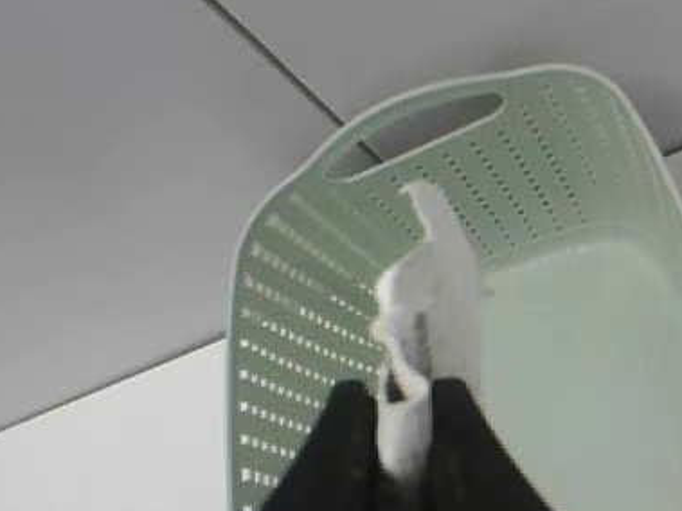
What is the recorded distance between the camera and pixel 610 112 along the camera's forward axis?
0.271 metres

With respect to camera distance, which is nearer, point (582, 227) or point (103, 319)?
point (582, 227)

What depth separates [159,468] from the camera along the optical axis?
0.404m

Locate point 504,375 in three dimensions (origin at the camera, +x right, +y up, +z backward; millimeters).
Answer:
(62, -45, -328)

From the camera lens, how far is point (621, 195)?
313 millimetres

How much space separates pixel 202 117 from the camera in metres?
0.288

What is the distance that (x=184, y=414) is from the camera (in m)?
0.408

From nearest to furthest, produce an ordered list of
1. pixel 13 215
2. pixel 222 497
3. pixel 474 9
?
pixel 474 9 < pixel 13 215 < pixel 222 497

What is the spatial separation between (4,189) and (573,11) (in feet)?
0.643

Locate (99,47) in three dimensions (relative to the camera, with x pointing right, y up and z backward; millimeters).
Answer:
(-68, 59, -258)

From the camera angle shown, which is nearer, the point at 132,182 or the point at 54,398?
the point at 132,182

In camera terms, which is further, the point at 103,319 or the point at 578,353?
the point at 103,319

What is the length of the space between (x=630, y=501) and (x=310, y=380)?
11.7cm

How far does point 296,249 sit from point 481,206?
7.1cm

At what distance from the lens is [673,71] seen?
0.293 meters

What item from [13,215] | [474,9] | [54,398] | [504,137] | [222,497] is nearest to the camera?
[474,9]

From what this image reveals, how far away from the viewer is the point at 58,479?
1.431 feet

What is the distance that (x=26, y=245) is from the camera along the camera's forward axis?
0.342 metres

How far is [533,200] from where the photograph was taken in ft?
1.061

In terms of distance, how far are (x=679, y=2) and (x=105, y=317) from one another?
0.867 feet

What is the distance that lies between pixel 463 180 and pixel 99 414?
225mm

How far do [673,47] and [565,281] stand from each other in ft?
0.311

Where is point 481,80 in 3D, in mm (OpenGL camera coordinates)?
(44, 55, -275)
